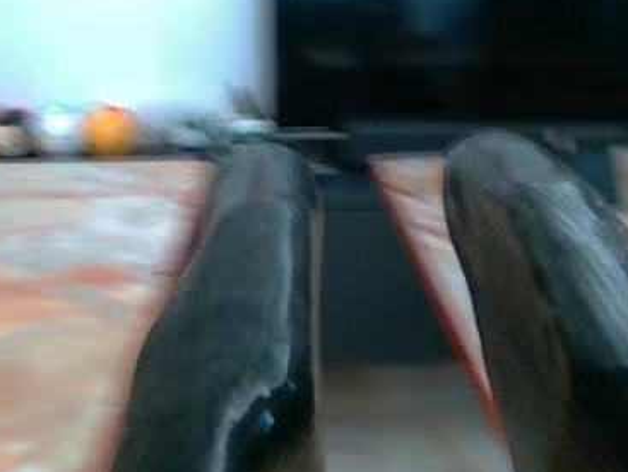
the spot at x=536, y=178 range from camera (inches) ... 3.0
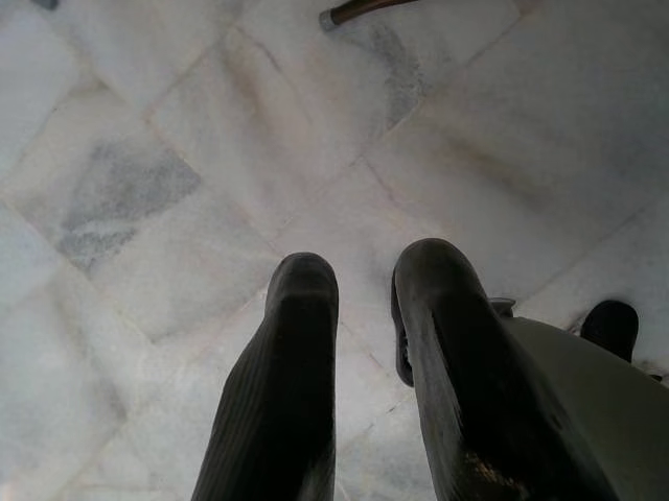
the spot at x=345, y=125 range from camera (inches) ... 25.4
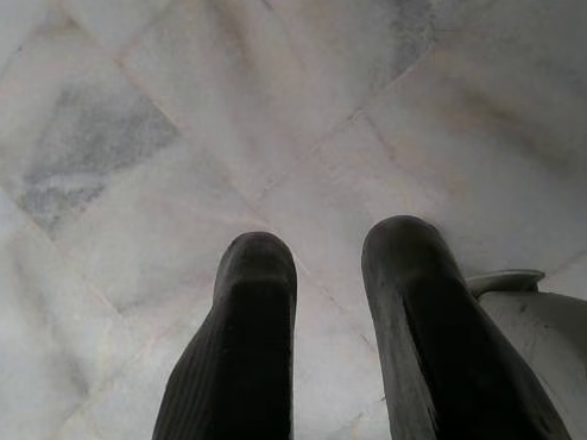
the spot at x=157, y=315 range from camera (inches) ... 27.3
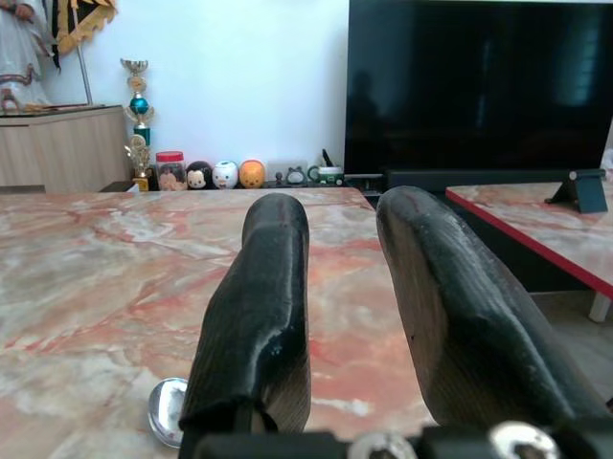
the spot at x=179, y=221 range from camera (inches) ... 28.2
